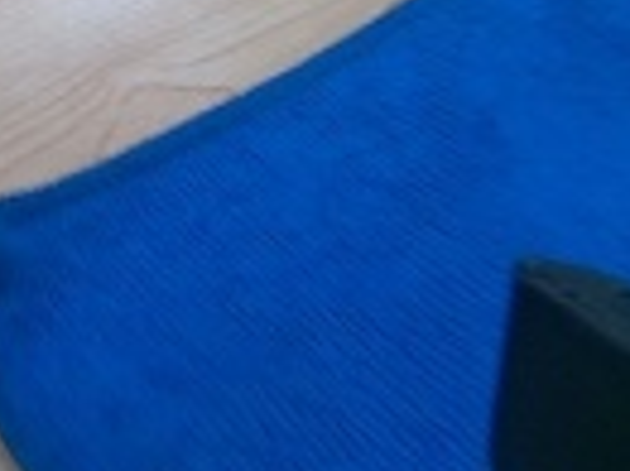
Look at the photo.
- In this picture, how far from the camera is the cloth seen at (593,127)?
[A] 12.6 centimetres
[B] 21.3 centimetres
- B
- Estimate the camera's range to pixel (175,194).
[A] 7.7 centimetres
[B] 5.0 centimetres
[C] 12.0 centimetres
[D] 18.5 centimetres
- D
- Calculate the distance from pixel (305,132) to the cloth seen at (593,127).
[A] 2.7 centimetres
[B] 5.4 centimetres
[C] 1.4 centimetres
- B
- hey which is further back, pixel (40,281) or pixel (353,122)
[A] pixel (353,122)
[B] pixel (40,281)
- A
